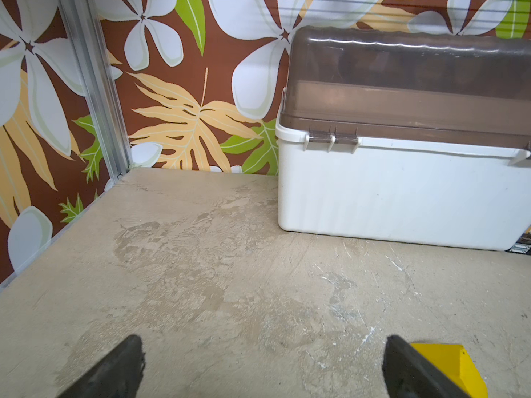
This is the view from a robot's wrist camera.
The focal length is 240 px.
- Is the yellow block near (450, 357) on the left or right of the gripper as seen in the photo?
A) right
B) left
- A) right
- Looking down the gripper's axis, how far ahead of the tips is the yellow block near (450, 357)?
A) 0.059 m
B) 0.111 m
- A) 0.059 m
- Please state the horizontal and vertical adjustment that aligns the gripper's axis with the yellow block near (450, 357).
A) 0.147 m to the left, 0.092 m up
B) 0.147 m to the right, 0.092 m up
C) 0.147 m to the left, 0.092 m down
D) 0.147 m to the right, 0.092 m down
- D) 0.147 m to the right, 0.092 m down
